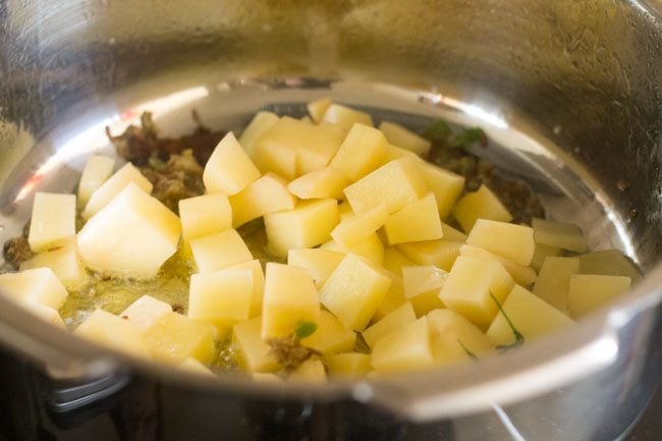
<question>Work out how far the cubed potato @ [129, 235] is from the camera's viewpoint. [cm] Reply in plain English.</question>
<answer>Relative to the camera, the cubed potato @ [129, 235] sits at a depth of 37.6 cm.</answer>
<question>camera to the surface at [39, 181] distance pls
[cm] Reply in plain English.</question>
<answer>Relative to the camera, the surface at [39, 181] sits at a depth of 41.0 cm.</answer>
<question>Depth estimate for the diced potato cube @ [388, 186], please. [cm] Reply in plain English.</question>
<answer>The camera is separated from the diced potato cube @ [388, 186] by 38.2 cm.</answer>
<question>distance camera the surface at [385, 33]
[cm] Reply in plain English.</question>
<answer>As far as I can tell, the surface at [385, 33] is 43.7 cm from the camera.</answer>
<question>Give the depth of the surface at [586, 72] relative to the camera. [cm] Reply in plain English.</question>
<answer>The estimated depth of the surface at [586, 72] from the camera is 41.1 cm.</answer>
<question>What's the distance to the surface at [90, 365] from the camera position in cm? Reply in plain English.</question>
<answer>As far as I can tell, the surface at [90, 365] is 28.0 cm from the camera.</answer>
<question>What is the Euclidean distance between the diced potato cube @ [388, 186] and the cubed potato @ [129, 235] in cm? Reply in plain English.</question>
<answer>The real-world distance between the diced potato cube @ [388, 186] and the cubed potato @ [129, 235] is approximately 7.4 cm.</answer>
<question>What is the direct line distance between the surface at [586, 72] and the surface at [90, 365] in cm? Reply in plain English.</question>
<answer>The segment joining the surface at [586, 72] and the surface at [90, 365] has a length of 19.8 cm.</answer>
